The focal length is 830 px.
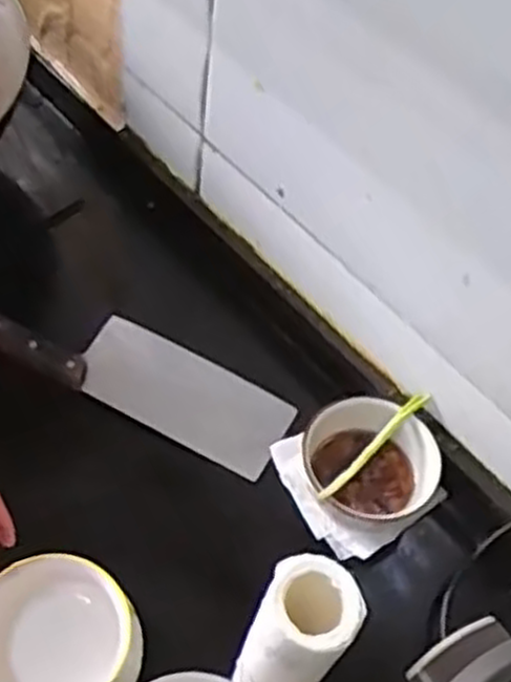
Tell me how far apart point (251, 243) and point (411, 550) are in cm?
32.6

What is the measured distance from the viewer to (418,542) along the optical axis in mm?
751

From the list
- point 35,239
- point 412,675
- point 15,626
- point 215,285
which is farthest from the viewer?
point 215,285

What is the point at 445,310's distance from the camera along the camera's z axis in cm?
68.4

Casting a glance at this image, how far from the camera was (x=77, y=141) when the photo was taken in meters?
1.001

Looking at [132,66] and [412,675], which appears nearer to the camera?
[412,675]

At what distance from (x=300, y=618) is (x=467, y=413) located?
0.454 m

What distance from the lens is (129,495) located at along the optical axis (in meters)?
0.807

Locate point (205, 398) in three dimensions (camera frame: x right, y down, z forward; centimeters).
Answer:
(-5.0, 5.7, 81.2)

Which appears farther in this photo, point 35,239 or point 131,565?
point 35,239

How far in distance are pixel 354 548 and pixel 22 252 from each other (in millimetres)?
518

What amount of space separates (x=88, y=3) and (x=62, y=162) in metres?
0.159

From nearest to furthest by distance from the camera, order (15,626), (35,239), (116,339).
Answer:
(15,626) < (116,339) < (35,239)

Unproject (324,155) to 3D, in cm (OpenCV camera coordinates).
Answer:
(5.2, -14.2, 69.7)

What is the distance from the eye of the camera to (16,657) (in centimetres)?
65.1

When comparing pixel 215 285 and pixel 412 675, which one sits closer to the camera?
pixel 412 675

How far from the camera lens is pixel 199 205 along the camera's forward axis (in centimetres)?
86.1

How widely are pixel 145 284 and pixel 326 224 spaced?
400 millimetres

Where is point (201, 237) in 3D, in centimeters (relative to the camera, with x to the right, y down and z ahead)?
(-6.6, -11.9, 101.1)

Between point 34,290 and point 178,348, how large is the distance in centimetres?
28.7

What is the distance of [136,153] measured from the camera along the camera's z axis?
35.27 inches

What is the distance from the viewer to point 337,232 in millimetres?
720

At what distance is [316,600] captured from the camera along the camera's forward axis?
465 mm
